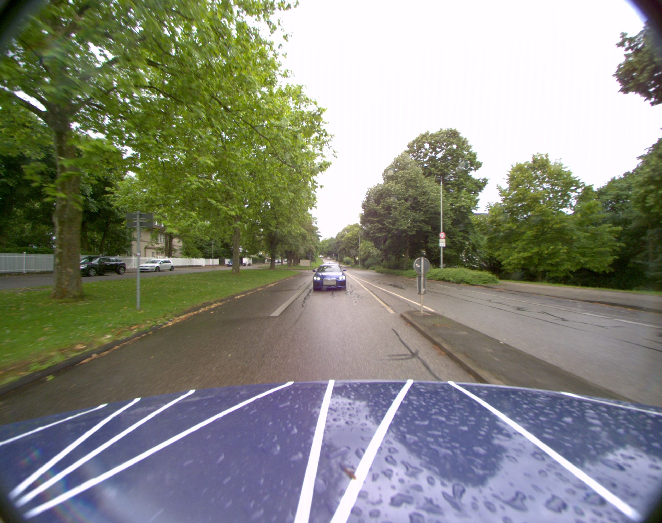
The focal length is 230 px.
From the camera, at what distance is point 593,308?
9.19 m

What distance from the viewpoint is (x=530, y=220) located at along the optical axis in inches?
780

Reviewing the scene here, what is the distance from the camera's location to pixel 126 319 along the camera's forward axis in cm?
626

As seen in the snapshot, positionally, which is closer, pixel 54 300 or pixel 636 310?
pixel 54 300

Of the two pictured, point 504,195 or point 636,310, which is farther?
point 504,195

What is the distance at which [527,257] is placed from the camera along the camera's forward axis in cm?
1777

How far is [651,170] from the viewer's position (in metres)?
8.01

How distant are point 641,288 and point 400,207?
19.9m

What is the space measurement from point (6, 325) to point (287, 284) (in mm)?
13427

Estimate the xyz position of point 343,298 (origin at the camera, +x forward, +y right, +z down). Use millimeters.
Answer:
(10588, 515, 1571)

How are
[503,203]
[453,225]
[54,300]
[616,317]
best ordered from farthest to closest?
[453,225], [503,203], [616,317], [54,300]

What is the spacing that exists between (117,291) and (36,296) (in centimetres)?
216

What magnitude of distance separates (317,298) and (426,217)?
18.3 meters

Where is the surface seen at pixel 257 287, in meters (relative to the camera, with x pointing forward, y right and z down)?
(14.78, -4.74, 1.51)

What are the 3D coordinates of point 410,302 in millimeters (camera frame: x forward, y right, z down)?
(9347, 3139, 1546)

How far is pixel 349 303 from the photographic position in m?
9.42

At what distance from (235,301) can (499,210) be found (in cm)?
2219

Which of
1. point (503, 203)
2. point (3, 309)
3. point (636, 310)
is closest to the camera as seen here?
point (3, 309)

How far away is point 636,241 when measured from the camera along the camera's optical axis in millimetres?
19289

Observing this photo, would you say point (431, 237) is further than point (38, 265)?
Yes

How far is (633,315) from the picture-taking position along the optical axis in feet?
26.3

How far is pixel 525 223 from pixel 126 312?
2658 cm

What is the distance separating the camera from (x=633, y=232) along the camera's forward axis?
19.4 meters
